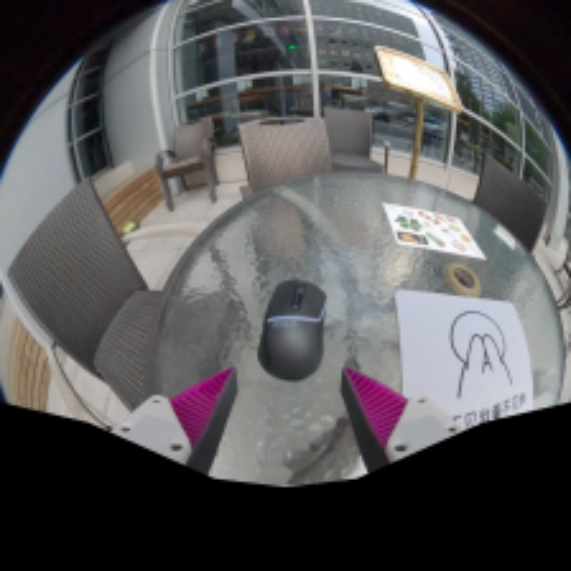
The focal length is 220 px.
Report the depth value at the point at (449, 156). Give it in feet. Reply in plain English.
Somewhere near 6.2 feet.
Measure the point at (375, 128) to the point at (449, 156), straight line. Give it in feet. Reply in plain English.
Roughly 3.5 feet in a straight line.
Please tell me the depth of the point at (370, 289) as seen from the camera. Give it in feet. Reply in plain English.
It's 0.9 feet away.
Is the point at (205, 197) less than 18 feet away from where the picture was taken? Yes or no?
Yes.
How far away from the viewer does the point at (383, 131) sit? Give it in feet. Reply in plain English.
Approximately 6.8 feet.
